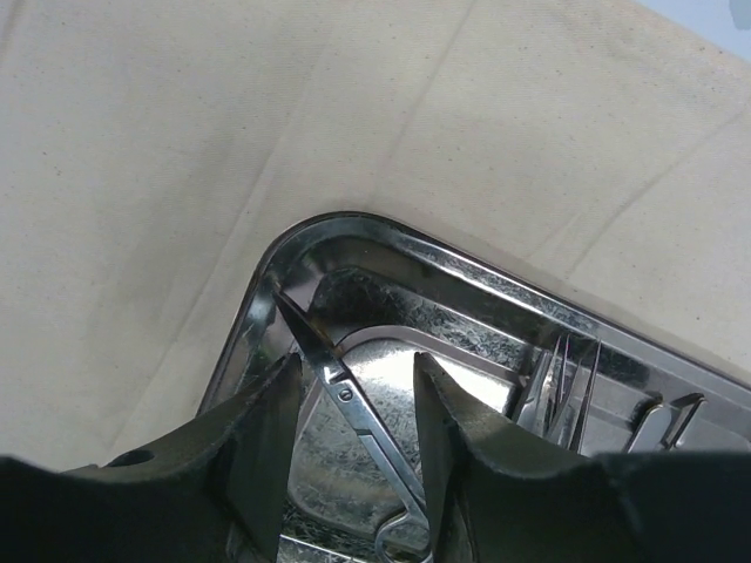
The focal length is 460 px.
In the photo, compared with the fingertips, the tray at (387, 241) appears higher.
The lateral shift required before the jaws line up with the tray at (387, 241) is 10 mm right.
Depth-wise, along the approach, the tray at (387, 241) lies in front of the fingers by 35 mm.
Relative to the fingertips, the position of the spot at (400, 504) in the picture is lower.
